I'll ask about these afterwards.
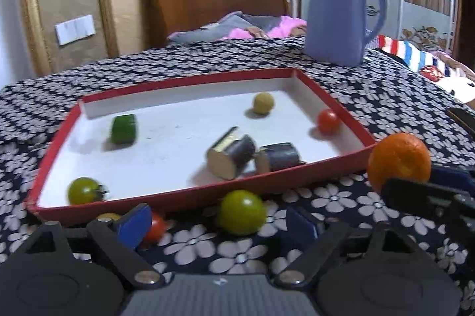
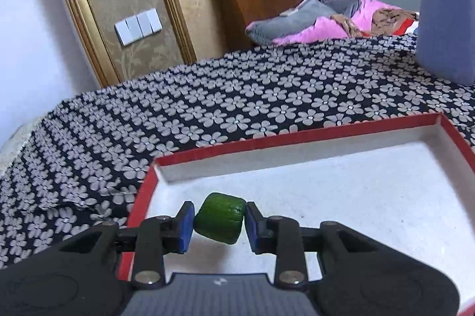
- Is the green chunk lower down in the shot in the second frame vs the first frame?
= yes
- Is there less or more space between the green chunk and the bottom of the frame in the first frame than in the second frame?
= more
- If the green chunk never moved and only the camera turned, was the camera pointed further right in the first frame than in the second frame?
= yes
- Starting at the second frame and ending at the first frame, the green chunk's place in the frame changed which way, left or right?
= left
